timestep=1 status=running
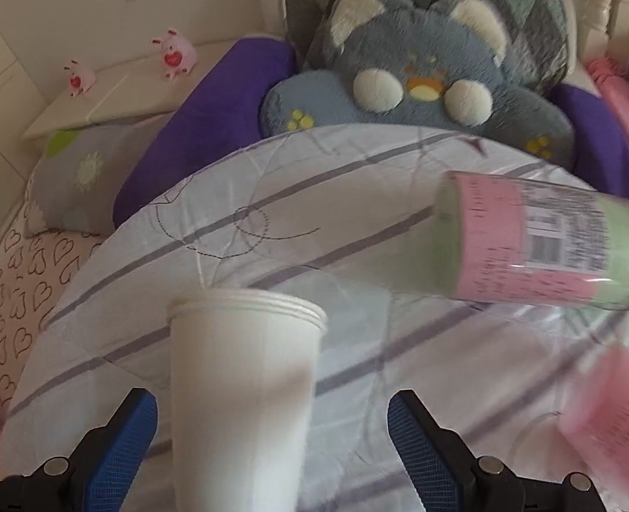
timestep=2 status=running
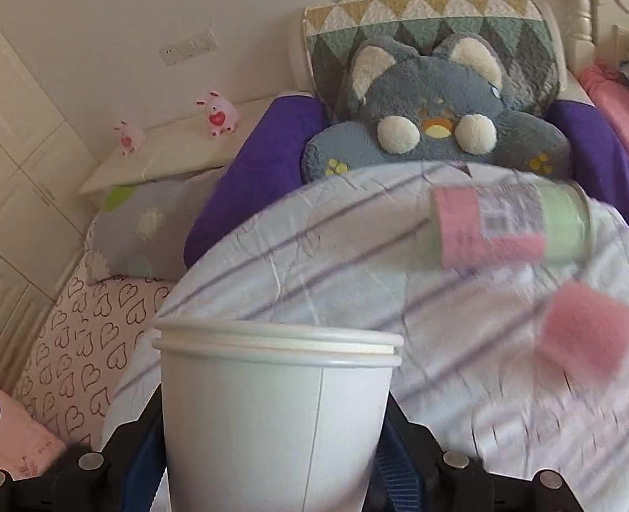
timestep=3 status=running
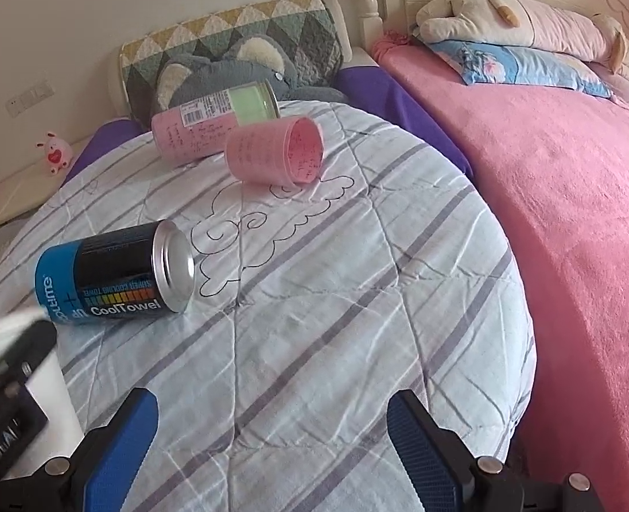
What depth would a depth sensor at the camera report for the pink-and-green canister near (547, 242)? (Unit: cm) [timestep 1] The range from the camera to the pink-and-green canister near (547, 242) is 14.1 centimetres.
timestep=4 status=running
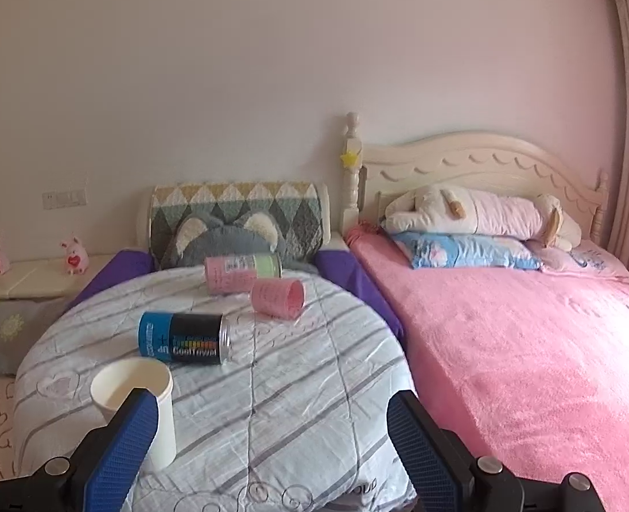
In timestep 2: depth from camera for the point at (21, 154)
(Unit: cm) The z-distance from the camera to the point at (21, 154) is 128.1 centimetres.
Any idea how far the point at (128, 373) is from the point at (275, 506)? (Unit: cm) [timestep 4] The vector from the point at (128, 373) to the point at (275, 506) has a length of 18.2 centimetres.
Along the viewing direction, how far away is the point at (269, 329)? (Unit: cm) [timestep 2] The distance from the camera to the point at (269, 329) comes out to 6.7 centimetres.
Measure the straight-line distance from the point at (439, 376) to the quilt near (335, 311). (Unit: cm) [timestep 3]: Taking depth into account, the point at (439, 376) and the quilt near (335, 311) are 7.5 centimetres apart.
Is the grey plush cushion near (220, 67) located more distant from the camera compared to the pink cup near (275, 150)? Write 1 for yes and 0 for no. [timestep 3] 1
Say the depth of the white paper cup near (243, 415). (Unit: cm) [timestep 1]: Measured from the camera, the white paper cup near (243, 415) is 11.8 centimetres away.
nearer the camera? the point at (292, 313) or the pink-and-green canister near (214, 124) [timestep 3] In the depth comparison of the point at (292, 313) and the pink-and-green canister near (214, 124), the closer one is the point at (292, 313).
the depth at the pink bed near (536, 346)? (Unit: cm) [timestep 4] Seen from the camera, the pink bed near (536, 346) lies at a depth of 76.7 centimetres.
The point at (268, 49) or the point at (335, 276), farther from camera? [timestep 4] Of the point at (268, 49) and the point at (335, 276), the camera is farther from the point at (268, 49).
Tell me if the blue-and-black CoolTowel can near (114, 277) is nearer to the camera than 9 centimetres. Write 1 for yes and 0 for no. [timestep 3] 0
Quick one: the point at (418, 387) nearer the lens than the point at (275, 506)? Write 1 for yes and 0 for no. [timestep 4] 0
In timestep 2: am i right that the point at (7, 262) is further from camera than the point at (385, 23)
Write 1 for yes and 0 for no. 1
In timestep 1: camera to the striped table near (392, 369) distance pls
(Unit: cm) The photo places the striped table near (392, 369) at a depth of 17.5 centimetres.
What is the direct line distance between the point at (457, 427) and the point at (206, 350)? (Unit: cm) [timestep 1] The straight-line distance between the point at (457, 427) and the point at (206, 350) is 12.8 centimetres.
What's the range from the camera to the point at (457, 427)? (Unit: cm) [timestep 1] The estimated depth of the point at (457, 427) from the camera is 15.4 centimetres.
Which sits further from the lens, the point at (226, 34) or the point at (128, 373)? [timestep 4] Looking at the point at (128, 373) and the point at (226, 34), the one further back is the point at (226, 34).
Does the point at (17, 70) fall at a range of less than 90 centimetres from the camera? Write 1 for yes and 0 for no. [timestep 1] 0
